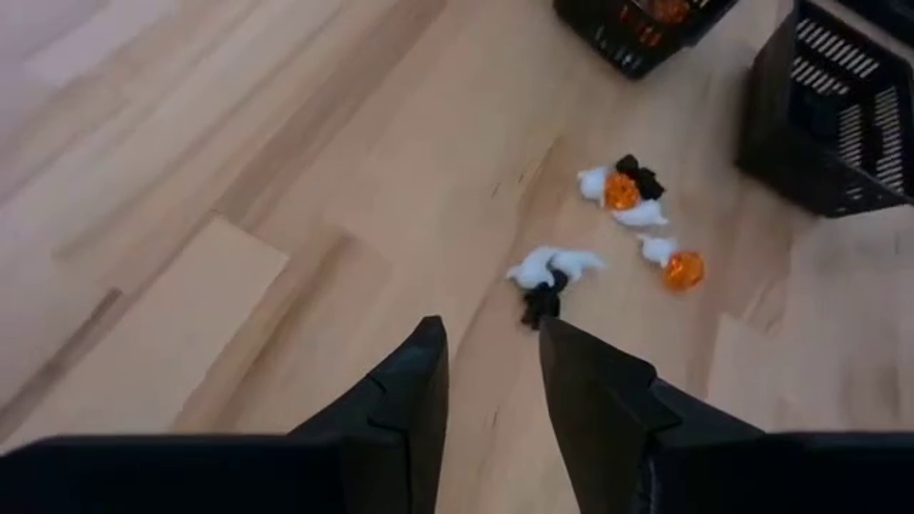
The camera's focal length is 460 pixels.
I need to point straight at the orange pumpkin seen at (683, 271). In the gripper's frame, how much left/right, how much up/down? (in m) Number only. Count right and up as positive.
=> [0.124, -0.046]
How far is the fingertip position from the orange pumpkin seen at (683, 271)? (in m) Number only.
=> 0.211
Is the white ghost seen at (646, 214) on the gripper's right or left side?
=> right
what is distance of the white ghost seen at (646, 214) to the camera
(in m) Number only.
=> 0.291
